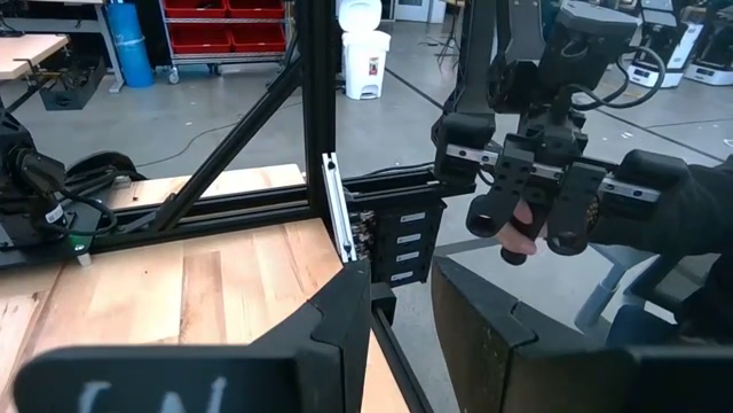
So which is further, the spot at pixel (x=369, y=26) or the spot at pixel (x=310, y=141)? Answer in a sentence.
Comparing the spot at pixel (x=369, y=26) with the spot at pixel (x=310, y=141), the object at greater depth is the spot at pixel (x=369, y=26).
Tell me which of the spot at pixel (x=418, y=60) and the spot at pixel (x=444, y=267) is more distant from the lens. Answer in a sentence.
Between the spot at pixel (x=418, y=60) and the spot at pixel (x=444, y=267), the one lying at greater depth is the spot at pixel (x=418, y=60).
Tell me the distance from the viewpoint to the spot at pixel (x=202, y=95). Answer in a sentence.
The estimated depth of the spot at pixel (x=202, y=95) from the camera is 3.52 m.
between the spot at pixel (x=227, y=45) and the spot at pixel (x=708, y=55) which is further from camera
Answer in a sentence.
Of the spot at pixel (x=227, y=45) and the spot at pixel (x=708, y=55), the one with the larger depth is the spot at pixel (x=708, y=55).
